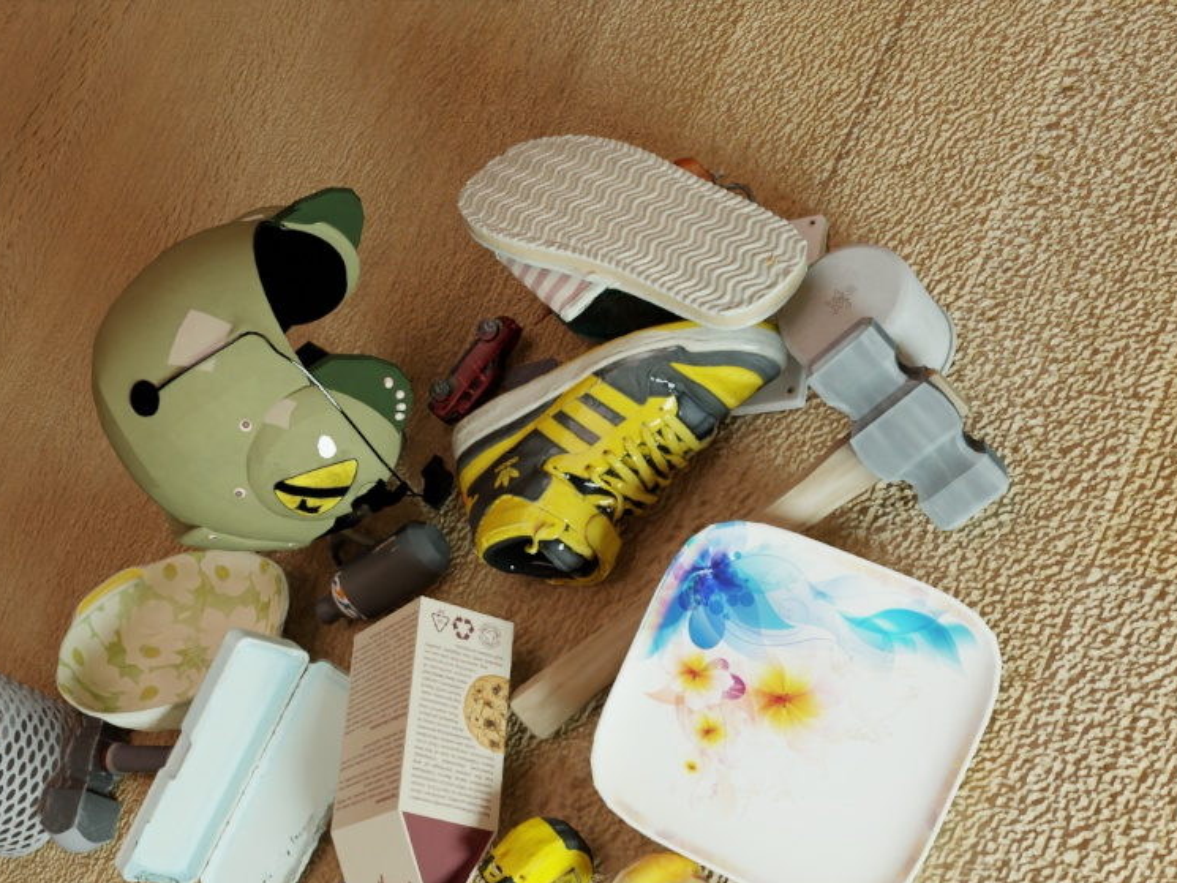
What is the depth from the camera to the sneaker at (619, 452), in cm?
92.0
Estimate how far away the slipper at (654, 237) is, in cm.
91.9
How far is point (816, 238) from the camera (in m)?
0.932
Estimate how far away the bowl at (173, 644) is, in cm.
111.2
